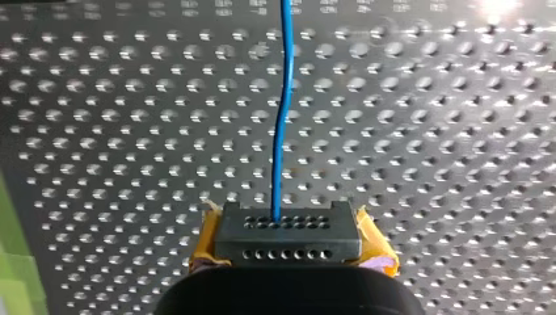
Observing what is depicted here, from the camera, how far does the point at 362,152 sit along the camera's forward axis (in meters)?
0.259

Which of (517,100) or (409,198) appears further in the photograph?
(409,198)

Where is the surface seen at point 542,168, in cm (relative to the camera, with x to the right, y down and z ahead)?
(16.7, 0.0, 25.3)

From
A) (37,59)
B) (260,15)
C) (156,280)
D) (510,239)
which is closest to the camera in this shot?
(260,15)

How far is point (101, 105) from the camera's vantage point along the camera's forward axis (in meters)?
0.261

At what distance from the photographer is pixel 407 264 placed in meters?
0.294

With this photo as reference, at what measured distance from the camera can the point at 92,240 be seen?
311 mm

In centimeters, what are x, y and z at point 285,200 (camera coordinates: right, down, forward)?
(0.4, 2.2, 28.0)

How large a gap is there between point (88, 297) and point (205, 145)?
182mm

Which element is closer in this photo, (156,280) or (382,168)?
(382,168)

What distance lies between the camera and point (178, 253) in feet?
1.019

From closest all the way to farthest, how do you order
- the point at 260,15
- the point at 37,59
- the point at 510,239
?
1. the point at 260,15
2. the point at 37,59
3. the point at 510,239

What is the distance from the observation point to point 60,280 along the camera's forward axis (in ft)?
1.090

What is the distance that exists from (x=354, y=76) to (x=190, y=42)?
10.1 centimetres

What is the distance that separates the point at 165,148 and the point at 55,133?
77 millimetres

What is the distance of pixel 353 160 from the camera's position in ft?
0.860

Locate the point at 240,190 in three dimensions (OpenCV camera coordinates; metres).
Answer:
(-0.028, 0.016, 0.279)

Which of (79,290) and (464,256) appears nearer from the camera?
(464,256)

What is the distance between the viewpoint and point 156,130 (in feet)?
0.876

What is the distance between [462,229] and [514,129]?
7.8 centimetres

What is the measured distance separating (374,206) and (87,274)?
0.782 feet

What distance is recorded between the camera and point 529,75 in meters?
0.229
